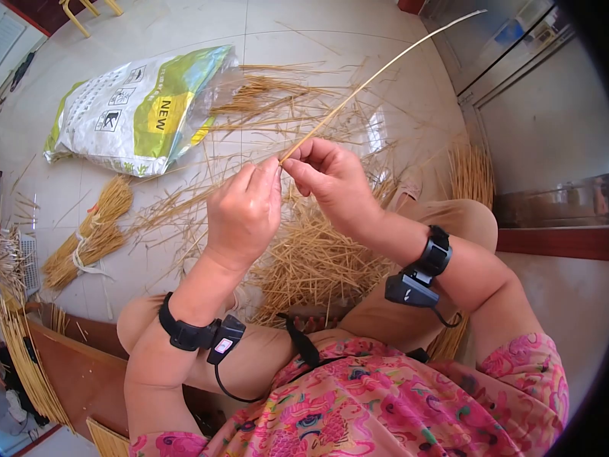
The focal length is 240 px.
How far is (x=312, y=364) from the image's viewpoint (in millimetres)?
357

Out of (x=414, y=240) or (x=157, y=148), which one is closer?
(x=414, y=240)

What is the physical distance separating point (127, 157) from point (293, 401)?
0.804 meters

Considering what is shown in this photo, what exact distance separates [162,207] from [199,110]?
35.3 cm

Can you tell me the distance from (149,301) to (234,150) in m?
0.552

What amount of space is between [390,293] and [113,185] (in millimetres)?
878

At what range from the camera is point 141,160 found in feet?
1.970

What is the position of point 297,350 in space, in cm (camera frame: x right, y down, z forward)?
(-0.7, 23.6, 41.1)

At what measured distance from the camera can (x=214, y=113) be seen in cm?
68.6

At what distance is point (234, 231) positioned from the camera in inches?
8.38

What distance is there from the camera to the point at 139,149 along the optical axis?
59.5cm

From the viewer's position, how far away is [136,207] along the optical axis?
26.73 inches

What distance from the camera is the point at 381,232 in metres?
0.237

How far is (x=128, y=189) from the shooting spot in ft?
2.080

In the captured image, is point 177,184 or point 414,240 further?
point 177,184

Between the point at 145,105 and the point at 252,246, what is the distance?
29.03 inches

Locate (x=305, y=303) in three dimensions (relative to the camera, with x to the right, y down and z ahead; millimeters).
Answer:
(6, 205, 622)

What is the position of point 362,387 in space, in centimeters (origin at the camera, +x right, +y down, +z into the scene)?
(7.8, 19.3, 23.2)

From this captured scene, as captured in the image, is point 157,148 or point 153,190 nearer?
point 157,148

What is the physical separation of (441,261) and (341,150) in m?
0.166

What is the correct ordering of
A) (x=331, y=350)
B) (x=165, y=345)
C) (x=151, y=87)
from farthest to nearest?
(x=151, y=87), (x=331, y=350), (x=165, y=345)

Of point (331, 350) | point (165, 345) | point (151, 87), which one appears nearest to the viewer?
point (165, 345)

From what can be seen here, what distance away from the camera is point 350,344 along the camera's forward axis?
381mm
